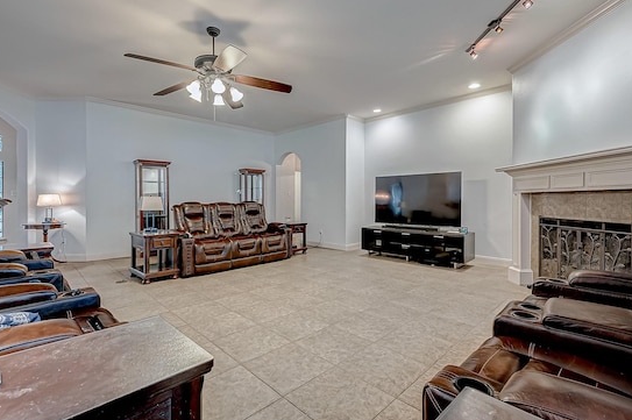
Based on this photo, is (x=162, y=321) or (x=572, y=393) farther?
(x=162, y=321)

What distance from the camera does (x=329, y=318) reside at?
3126 millimetres

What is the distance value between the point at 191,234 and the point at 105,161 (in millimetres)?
2387

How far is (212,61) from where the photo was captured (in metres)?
3.29

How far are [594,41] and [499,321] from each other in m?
3.32

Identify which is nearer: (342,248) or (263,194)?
(342,248)

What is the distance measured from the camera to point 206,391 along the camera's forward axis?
76.7 inches

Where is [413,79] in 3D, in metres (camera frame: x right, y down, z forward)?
(1.50, -2.02, 4.76)

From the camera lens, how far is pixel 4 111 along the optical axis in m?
4.95

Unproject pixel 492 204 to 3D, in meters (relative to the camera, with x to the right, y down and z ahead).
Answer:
(3.01, -0.11, 5.37)

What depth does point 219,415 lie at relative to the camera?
1.75 metres

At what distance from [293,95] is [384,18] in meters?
2.63

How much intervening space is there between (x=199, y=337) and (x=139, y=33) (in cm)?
323

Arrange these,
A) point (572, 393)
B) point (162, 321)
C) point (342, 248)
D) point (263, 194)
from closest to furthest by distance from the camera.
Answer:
point (572, 393)
point (162, 321)
point (342, 248)
point (263, 194)

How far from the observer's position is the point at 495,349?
1634mm

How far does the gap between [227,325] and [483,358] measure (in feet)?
7.19

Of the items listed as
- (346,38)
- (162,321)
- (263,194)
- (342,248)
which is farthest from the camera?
(263,194)

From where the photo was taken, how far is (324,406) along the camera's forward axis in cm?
184

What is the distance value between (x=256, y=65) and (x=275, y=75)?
0.41 m

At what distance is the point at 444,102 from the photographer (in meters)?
5.83

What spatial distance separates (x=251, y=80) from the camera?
356 cm

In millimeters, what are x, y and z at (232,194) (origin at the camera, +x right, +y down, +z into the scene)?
(-2120, -394, 7756)

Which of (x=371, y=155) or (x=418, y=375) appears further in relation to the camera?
(x=371, y=155)
